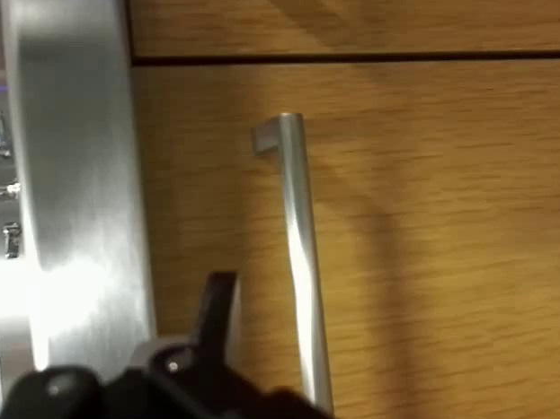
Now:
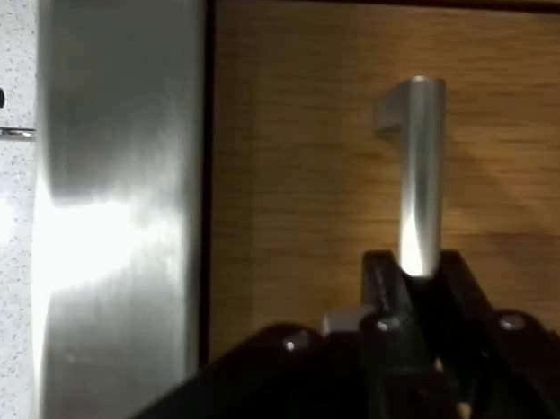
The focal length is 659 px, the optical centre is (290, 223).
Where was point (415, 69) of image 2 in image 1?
[279, 107]
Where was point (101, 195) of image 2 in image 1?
[73, 214]
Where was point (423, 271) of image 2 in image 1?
[302, 240]
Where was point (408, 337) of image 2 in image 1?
on the gripper
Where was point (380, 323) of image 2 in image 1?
on the gripper
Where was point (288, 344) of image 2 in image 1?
on the gripper
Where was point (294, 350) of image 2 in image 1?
on the gripper
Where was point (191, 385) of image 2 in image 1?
on the gripper
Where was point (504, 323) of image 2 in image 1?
on the gripper
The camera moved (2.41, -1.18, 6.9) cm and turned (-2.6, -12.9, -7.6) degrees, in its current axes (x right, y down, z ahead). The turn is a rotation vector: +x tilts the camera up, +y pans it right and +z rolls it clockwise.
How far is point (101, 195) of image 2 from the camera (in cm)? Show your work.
Same point in image 1: (73, 214)
Lens distortion: small
Without the rotation = (73, 214) rotated by (2.6, 12.9, 7.6) degrees = (233, 167)
Parallax in x = 233 - 101 = 132 px
Pixels from centre = 233 - 290 = -57 px
Depth = (focal length * move right - pixels from centre * move ahead) / parallax = (659 * 2.41 - (-57) * 6.9) / 132 = (1588.19 - (-393.3)) / 132 = 1981.49 / 132 = 15.0 cm
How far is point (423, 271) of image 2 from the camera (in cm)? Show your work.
Same point in image 1: (302, 240)
Lens distortion: small
Without the rotation = (302, 240) rotated by (2.6, 12.9, 7.6) degrees = (453, 222)
Parallax in y = 222 - 271 = -49 px
Pixels from centre = 222 - 223 = -1 px
Depth = (focal length * move down - pixels from centre * move ahead) / parallax = (659 * (-1.18) - (-1) * 6.9) / (-49) = (-777.62 - (-6.9)) / (-49) = -770.72 / (-49) = 15.7 cm
